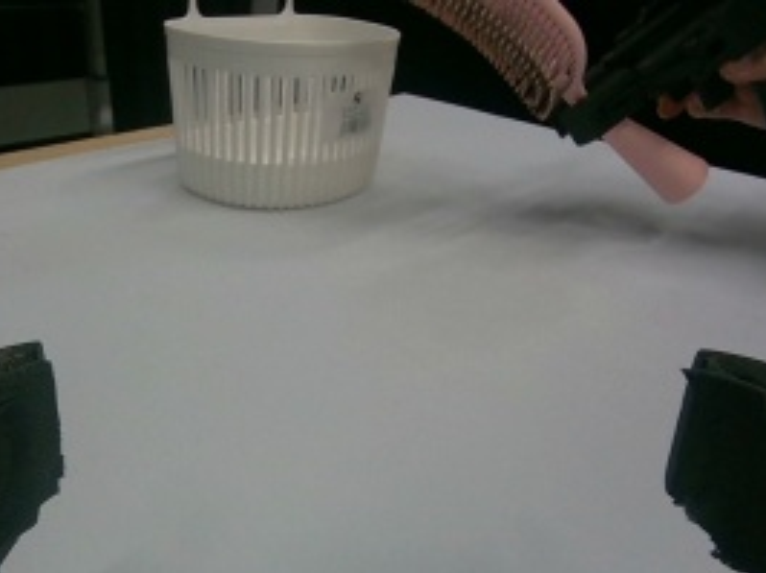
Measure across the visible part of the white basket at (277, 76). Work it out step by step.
Real size ~ 13.5 cm
Opposite edges: (174, 103), (384, 103)
Size in the image = 384 - 174 = 210 px
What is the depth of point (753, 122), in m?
0.38
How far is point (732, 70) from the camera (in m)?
0.34
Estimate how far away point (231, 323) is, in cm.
29.1
